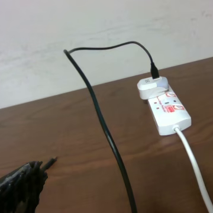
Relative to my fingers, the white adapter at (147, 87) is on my right.
